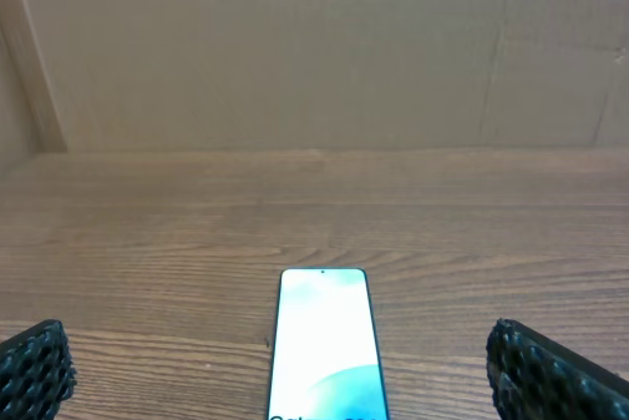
* **the phone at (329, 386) side relative to gripper (left/right):** Right
